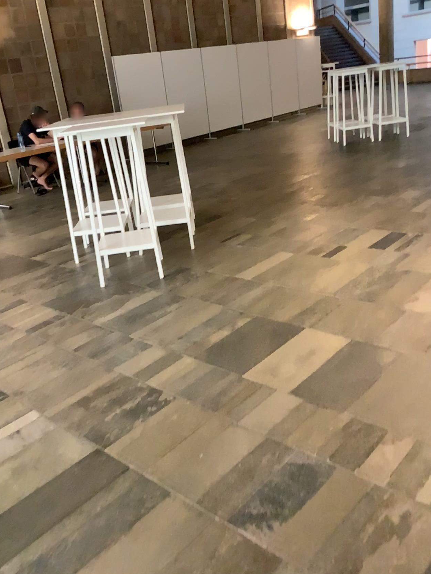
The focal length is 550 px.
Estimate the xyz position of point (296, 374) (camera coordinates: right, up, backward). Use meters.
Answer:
(0.40, -0.43, -2.73)

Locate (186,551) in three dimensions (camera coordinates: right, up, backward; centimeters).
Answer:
(-9, -86, -181)

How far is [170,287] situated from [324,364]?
5.09 ft

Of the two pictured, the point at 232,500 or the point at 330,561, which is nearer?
the point at 330,561

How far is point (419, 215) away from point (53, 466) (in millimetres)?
3822

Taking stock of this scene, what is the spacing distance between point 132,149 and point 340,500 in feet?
9.45

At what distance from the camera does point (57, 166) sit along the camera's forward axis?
178 inches

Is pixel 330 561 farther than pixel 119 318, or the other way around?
pixel 119 318

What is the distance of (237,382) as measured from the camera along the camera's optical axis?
2.74 metres

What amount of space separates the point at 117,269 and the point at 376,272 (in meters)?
2.04

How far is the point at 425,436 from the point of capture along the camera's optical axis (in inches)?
87.0

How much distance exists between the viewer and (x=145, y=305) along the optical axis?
3769mm

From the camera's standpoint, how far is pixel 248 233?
494 centimetres

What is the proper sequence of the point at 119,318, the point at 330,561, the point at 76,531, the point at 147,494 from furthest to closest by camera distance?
the point at 119,318 → the point at 147,494 → the point at 76,531 → the point at 330,561

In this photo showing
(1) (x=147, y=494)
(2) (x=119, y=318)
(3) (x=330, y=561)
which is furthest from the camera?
(2) (x=119, y=318)

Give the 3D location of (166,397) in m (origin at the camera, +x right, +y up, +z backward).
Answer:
(-0.24, -0.54, -2.68)

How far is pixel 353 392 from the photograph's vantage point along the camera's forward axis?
2538 millimetres

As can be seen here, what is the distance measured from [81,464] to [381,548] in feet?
3.93

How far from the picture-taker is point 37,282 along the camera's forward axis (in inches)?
176

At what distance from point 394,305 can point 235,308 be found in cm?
98

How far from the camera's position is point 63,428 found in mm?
2529

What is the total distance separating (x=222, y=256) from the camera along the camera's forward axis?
4.48 meters
